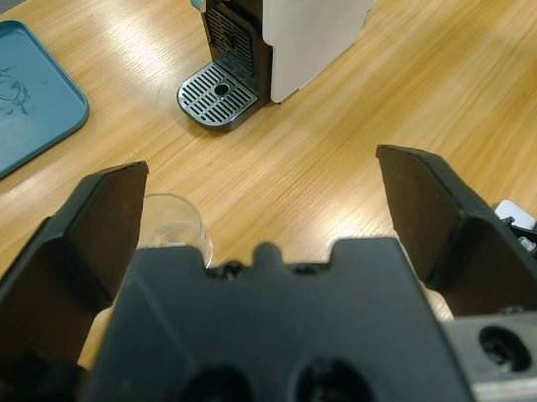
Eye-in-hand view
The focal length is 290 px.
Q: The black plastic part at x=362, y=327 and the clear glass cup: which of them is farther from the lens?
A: The clear glass cup, by depth.
